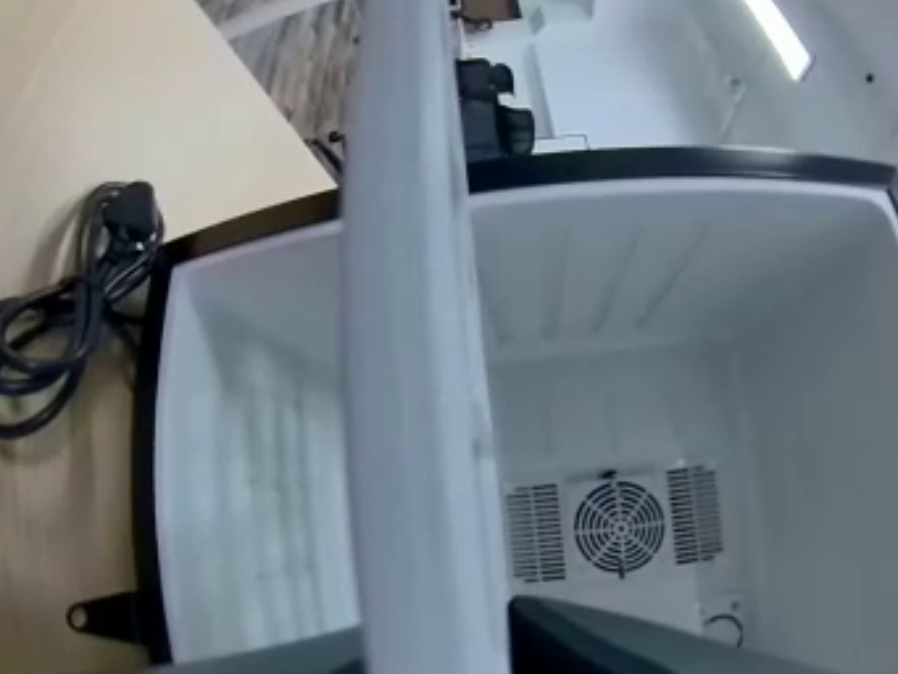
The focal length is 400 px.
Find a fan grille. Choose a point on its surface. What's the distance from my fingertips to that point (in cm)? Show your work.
Where the fingertips would meet: pixel (481, 586), depth ≈ 10.7 cm
Fan grille: pixel (617, 519), depth ≈ 33.1 cm
Ahead = object depth - fingertip depth = 33.1 - 10.7 = 22.4 cm
Right of the fingertips ≈ 10.4 cm
Down from the fingertips ≈ 5.2 cm
Straight-line distance = sqrt(ahead^2 + right^2 + down^2) = sqrt(22.4^2 + 10.4^2 + 5.2^2) = 25.2 cm
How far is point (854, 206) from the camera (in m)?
0.17
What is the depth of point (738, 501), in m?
0.34
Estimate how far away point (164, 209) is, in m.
0.21
